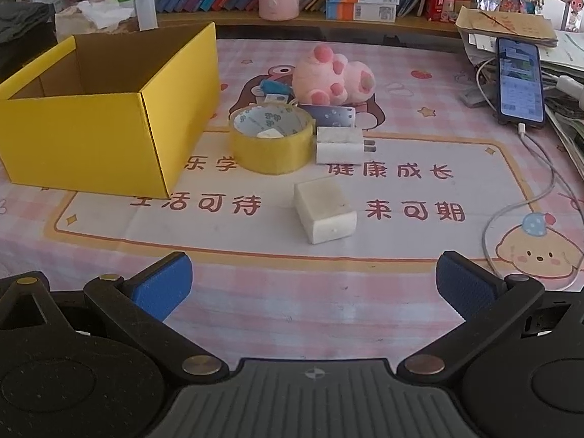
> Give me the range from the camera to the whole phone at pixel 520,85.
The camera is 49.3 cm from the whole phone at pixel 520,85.
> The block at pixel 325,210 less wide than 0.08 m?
Yes
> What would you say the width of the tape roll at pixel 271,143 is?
Something like 8.9 cm.
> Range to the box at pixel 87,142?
Its depth is about 31.9 cm.
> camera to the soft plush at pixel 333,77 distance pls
Roughly 46.6 cm from the viewpoint.
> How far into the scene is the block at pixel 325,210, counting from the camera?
Close to 31.8 cm.
